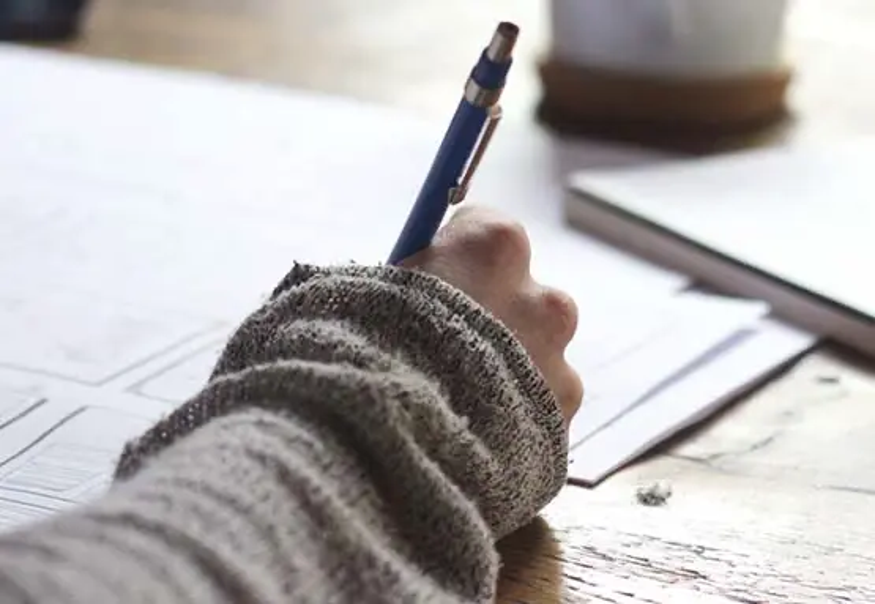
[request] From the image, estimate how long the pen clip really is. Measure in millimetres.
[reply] Around 36 millimeters
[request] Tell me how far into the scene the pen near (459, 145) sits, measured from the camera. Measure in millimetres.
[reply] Around 794 millimeters
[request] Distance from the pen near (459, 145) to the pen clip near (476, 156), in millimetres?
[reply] Around 9 millimeters
